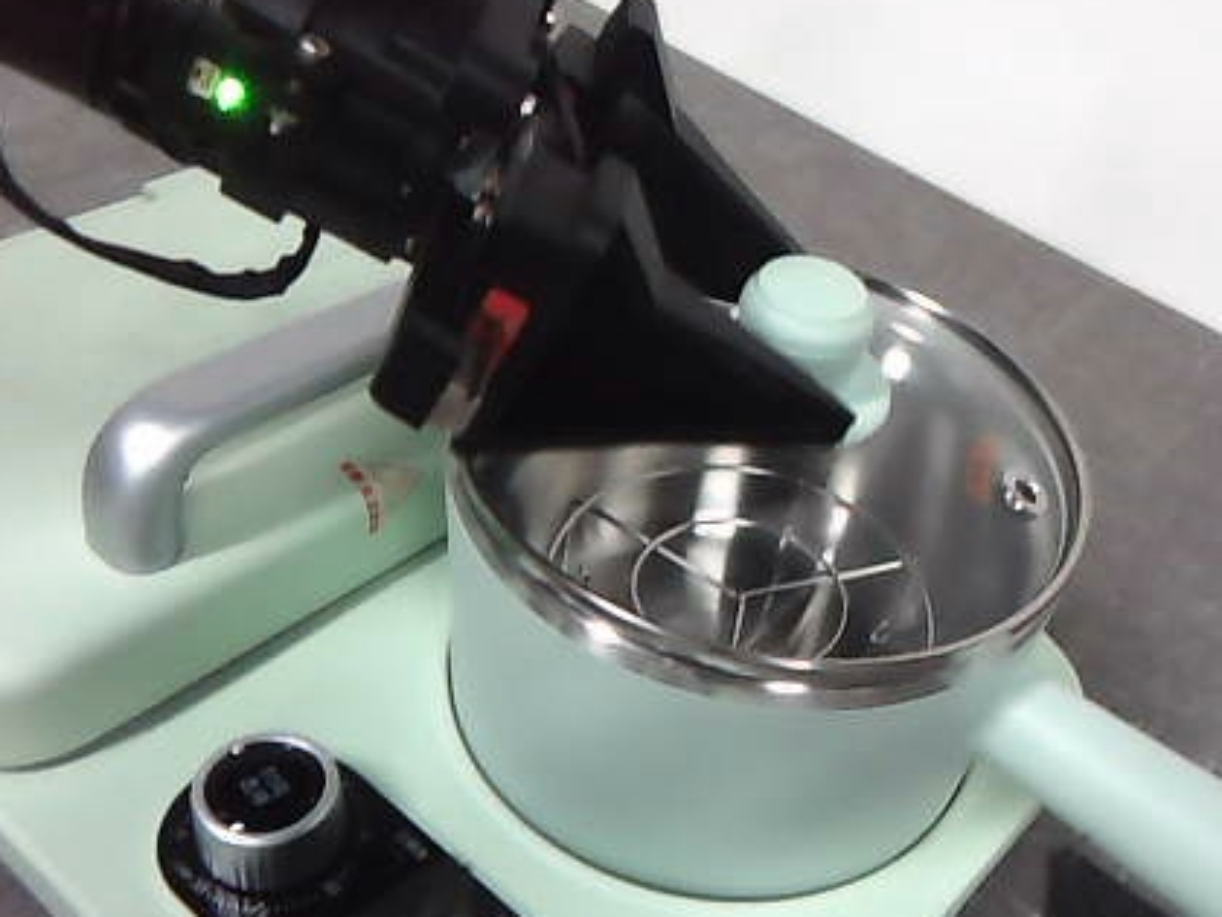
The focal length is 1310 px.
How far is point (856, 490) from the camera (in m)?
0.37
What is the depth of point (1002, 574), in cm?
32.4
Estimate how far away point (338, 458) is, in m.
0.36
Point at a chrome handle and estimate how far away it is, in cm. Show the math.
Pixel: (141, 458)
Edge pixels: (88, 542), (328, 309)
Span in the image = √((328 − 88)² + (542 − 309)²) = 334 px
Actual span ≈ 8.5 cm
Depth = focal length × actual span / span in the image = 1310 × 8.5 / 334 = 33.3 cm
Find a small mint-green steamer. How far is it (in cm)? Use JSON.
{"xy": [737, 662], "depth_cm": 27.0}
